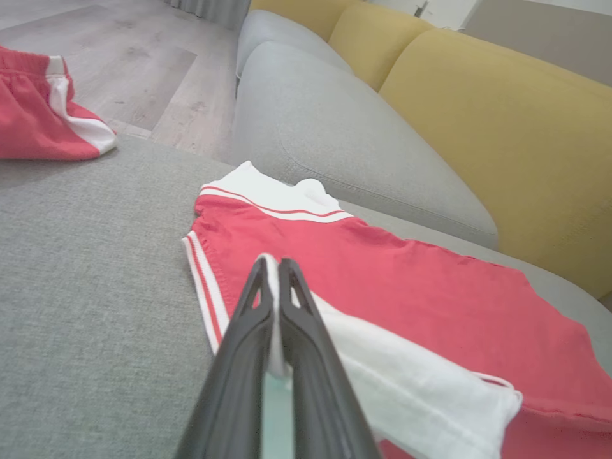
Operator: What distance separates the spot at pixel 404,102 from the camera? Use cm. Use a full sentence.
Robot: The distance between the lens and the spot at pixel 404,102 is 130.8 centimeters.
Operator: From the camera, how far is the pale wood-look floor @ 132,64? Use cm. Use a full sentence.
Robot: The image puts the pale wood-look floor @ 132,64 at a depth of 140.6 centimeters.
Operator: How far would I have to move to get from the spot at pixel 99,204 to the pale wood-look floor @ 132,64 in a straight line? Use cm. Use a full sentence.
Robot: A straight line from the spot at pixel 99,204 to the pale wood-look floor @ 132,64 would be 157.2 centimeters long.
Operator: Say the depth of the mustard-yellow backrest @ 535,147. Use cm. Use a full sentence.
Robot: Along the camera's viewing axis, the mustard-yellow backrest @ 535,147 is 76.2 centimeters out.
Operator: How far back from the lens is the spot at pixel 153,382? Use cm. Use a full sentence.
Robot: In this image, the depth of the spot at pixel 153,382 is roughly 13.7 centimeters.
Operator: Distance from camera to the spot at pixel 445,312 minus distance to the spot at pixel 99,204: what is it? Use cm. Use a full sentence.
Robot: The spot at pixel 445,312 is more remote from the camera than the spot at pixel 99,204 by 7.1 centimeters.
